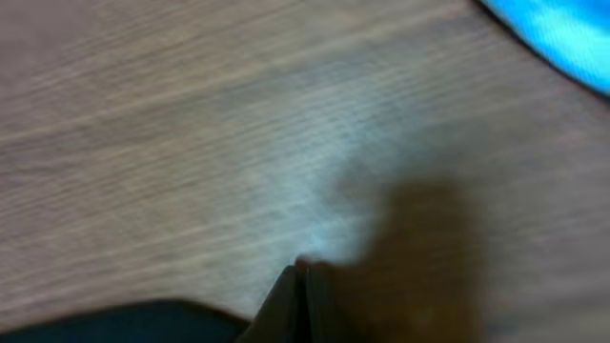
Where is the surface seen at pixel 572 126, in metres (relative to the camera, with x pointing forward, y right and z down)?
(0.088, 0.077, -0.013)

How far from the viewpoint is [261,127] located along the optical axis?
10.7 centimetres

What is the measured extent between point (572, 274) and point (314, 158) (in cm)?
7.9

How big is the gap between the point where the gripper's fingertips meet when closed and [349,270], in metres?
0.015

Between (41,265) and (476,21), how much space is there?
0.179 m

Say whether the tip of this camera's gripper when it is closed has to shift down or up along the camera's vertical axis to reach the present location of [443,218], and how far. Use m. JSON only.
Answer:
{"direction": "up", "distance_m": 0.020}

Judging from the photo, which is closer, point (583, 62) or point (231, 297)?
point (583, 62)

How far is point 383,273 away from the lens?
94 mm

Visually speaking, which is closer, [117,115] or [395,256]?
[395,256]

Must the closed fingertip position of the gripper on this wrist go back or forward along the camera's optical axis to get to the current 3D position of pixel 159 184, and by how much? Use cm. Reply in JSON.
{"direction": "forward", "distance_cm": 1.8}

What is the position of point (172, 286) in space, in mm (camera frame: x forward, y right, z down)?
(108, -46, 41)

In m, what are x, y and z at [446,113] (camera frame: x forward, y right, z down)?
(0.095, 0.044, -0.017)

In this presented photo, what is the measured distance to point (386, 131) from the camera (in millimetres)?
98

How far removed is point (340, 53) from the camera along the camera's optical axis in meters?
0.104

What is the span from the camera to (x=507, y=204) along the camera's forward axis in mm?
89

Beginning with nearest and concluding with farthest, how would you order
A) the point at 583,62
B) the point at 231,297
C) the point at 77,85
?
the point at 583,62 → the point at 231,297 → the point at 77,85

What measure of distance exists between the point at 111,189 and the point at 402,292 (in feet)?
0.359

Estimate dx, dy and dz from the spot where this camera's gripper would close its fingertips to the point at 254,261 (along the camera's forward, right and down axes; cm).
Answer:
(0.8, -1.6, -0.4)

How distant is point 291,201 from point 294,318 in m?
0.042

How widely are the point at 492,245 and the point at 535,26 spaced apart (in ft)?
0.202

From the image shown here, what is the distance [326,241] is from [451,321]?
1.67 inches

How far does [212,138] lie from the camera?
0.110 meters

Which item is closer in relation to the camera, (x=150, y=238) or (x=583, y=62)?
(x=583, y=62)

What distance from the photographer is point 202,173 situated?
110 millimetres

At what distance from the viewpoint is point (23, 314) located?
0.119 m

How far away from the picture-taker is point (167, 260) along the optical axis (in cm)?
10.9

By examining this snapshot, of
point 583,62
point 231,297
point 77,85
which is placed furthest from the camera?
point 77,85
